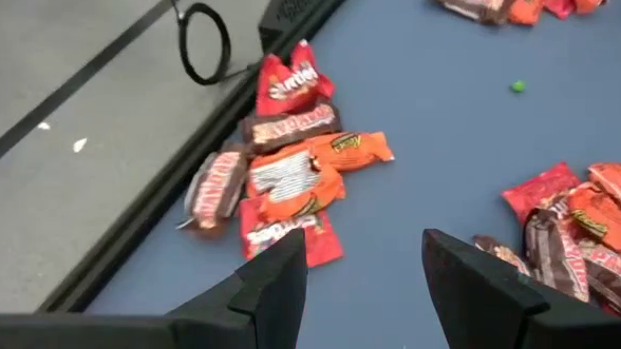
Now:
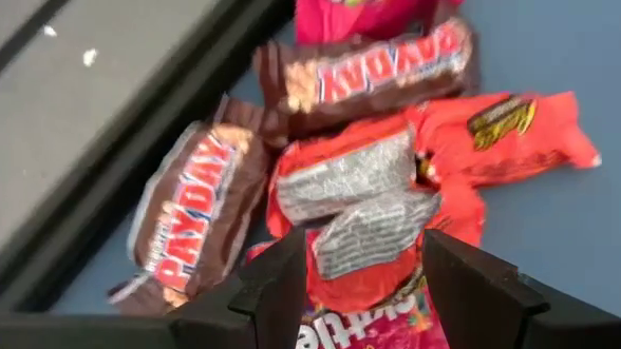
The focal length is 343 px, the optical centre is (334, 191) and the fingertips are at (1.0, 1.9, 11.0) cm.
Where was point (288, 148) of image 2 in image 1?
[255, 158]
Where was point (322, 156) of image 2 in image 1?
[270, 161]
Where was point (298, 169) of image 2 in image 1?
[259, 166]
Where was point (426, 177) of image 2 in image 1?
[314, 166]
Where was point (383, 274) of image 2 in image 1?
[297, 201]
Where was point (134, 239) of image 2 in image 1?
[188, 200]
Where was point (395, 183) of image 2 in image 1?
[301, 169]
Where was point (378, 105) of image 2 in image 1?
[293, 139]
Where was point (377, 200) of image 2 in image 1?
[294, 175]
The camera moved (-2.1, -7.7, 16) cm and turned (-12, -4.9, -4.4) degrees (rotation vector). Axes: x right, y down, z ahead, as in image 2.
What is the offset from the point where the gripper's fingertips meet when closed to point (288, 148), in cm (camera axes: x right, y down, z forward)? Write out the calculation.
In image 1: (255, 158)
Lens distortion: small
Corrected for the turn = (255, 158) rotated by (12, 4.9, 4.4) degrees = (288, 79)
Disparity in y = 79 - 148 = -69 px
Pixels from centre = 79 - 191 = -112 px
Depth = (focal length * move down - pixels from centre * move ahead) / disparity = (343 * (-7.7) - (-112) * 16) / (-69) = (-2641.1 - (-1792)) / (-69) = -849.1 / (-69) = 12.3 cm
Right of the camera = (x - centre x) * depth / focal length = (288 - 334) * 12.3 / 343 = -1.6 cm
Down from the camera = (y - centre y) * depth / focal length = (148 - 191) * 12.3 / 343 = -1.5 cm
From the fingertips = (right, down, depth) - fingertips = (-1.6, -1.5, 12.3) - (1.0, 1.9, 11.0) = (-2.6, -3.4, 1.3) cm
Is that point where the fingertips would close? no
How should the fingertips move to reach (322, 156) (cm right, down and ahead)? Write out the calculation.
In image 1: (270, 161)
Lens distortion: small
Corrected for the turn = (270, 161) rotated by (12, 4.9, 4.4) degrees = (303, 83)
Disparity in y = 83 - 156 = -73 px
Pixels from centre = 83 - 191 = -108 px
Depth = (focal length * move down - pixels from centre * move ahead) / disparity = (343 * (-7.7) - (-108) * 16) / (-73) = (-2641.1 - (-1728)) / (-73) = -913.1 / (-73) = 12.5 cm
Right of the camera = (x - centre x) * depth / focal length = (322 - 334) * 12.5 / 343 = -0.4 cm
Down from the camera = (y - centre y) * depth / focal length = (156 - 191) * 12.5 / 343 = -1.3 cm
From the fingertips = (right, down, depth) - fingertips = (-0.4, -1.3, 12.5) - (1.0, 1.9, 11.0) = (-1.4, -3.2, 1.5) cm
Is that point where the fingertips would close? no
